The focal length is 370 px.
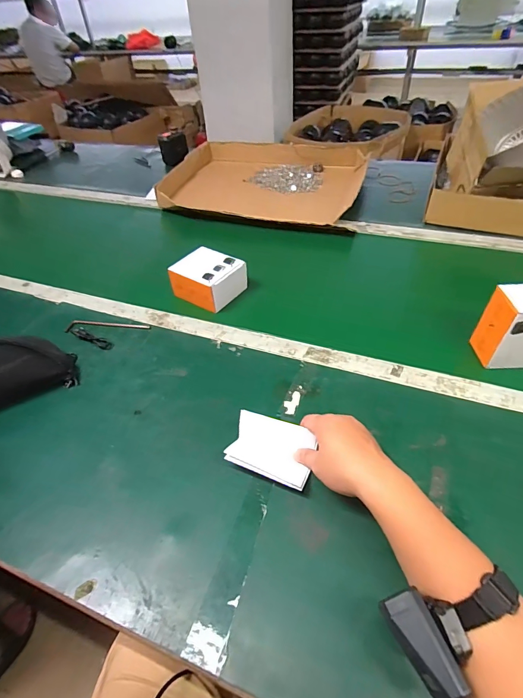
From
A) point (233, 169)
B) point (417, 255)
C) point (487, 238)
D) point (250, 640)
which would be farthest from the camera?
point (233, 169)

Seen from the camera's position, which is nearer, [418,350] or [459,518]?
[459,518]

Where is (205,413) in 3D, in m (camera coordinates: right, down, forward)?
(-0.082, 0.095, 0.543)

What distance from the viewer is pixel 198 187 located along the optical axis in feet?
3.510

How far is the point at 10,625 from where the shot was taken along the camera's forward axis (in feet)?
3.265

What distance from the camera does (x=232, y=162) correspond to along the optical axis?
3.913 ft

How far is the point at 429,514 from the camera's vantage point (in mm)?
338

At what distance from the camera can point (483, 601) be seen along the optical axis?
0.942ft

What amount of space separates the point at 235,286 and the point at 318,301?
38.1 cm

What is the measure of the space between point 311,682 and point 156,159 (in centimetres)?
138.6

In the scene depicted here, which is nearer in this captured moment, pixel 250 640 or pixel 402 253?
pixel 250 640

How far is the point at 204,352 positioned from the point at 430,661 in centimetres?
46.9

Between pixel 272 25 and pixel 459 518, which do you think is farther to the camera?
pixel 272 25

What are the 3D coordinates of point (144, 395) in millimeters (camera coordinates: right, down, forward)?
(-180, 71, 572)

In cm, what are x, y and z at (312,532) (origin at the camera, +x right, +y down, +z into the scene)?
(5.6, 20.1, 40.6)

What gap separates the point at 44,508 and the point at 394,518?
0.408 meters

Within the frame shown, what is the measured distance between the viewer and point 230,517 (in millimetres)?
432

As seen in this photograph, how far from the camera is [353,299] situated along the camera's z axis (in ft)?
3.334

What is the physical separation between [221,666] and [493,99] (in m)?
1.066

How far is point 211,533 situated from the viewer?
424 mm

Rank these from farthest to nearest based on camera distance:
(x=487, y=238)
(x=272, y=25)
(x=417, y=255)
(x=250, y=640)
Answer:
(x=272, y=25) > (x=417, y=255) > (x=487, y=238) > (x=250, y=640)

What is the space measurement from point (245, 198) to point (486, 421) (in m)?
0.807

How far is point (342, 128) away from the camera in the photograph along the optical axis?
201.3cm
